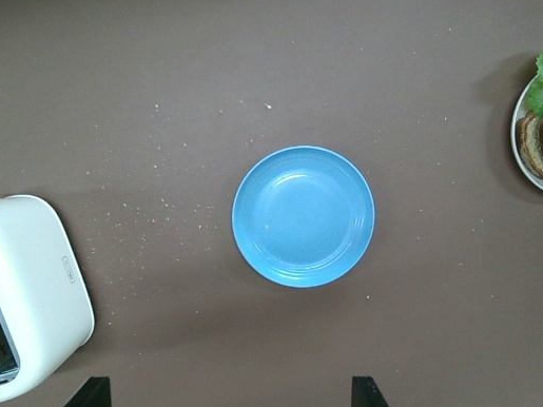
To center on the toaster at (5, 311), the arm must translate left.
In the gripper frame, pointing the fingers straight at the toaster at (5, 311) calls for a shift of 25.9 cm to the left and 4.6 cm down.
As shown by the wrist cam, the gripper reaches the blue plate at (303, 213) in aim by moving up.
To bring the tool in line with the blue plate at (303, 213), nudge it right.
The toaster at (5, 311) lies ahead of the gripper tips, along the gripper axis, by 26.2 cm.
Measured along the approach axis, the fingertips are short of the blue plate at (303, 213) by 42.5 cm.
